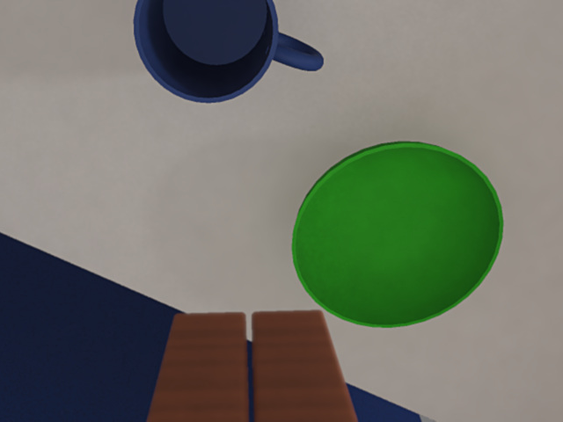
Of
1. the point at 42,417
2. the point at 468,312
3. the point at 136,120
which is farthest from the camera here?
the point at 42,417

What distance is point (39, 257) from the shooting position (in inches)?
38.86

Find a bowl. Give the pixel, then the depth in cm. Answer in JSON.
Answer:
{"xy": [397, 234], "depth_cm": 48.4}

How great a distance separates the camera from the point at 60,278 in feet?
3.19

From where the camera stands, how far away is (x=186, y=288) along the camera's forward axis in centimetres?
50.1

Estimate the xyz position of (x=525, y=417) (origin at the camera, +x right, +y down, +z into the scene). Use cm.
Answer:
(25.4, 21.5, 59.3)

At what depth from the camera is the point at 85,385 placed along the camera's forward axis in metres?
0.81

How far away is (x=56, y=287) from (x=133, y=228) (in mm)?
557

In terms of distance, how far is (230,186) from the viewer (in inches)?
18.10

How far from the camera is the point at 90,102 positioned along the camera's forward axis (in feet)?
1.38

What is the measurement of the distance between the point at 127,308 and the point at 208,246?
58.4 cm

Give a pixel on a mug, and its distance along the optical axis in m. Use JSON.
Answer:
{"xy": [215, 46], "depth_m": 0.405}

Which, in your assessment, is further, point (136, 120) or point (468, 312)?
point (468, 312)

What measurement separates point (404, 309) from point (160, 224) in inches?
8.67

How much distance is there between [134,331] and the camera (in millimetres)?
962

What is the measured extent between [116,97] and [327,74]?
16.4 cm

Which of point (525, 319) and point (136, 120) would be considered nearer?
point (136, 120)

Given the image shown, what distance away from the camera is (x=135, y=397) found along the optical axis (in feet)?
2.76

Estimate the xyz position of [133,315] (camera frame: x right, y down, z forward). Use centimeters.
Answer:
(-27.2, 19.1, 99.6)
